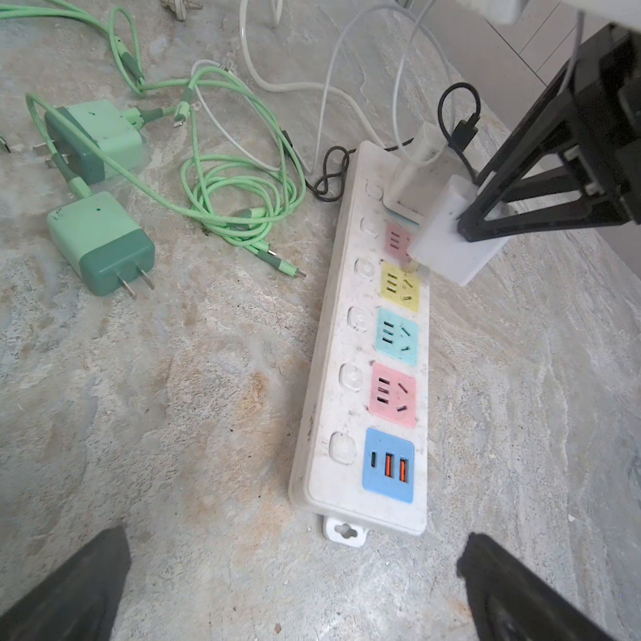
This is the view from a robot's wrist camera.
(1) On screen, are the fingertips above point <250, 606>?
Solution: yes
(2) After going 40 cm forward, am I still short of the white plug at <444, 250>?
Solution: no
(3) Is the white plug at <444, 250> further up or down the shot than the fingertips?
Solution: up
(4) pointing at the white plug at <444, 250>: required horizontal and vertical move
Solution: 10.7 cm to the right, 2.8 cm up
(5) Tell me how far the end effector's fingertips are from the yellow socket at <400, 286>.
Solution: 21.8 cm
